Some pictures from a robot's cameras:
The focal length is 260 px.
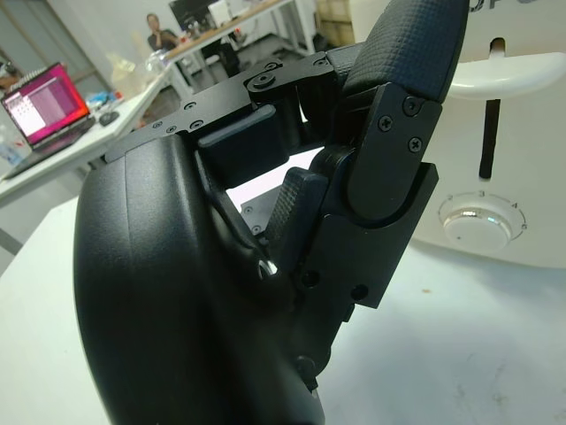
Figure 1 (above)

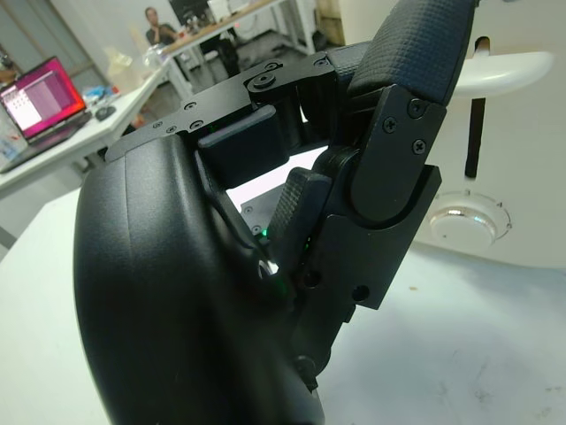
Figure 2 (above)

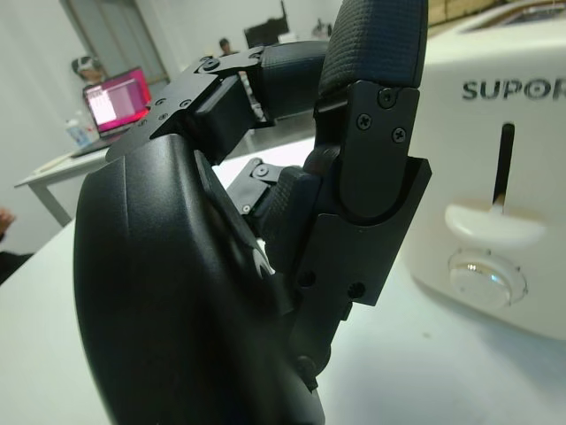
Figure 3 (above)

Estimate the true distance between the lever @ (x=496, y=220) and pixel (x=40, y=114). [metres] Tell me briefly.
2.348m or so.
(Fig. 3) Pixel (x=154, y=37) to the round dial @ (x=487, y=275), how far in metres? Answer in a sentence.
That's roughly 3.863m.
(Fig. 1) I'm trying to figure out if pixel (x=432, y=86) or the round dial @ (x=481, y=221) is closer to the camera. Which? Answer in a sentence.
Pixel (x=432, y=86) is closest.
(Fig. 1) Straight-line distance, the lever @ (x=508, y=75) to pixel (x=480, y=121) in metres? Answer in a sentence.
The distance is about 0.033m.
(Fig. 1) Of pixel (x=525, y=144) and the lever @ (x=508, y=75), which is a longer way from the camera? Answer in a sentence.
Pixel (x=525, y=144) is deeper.
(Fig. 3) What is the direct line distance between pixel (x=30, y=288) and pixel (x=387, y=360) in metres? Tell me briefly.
About 0.506m apart.
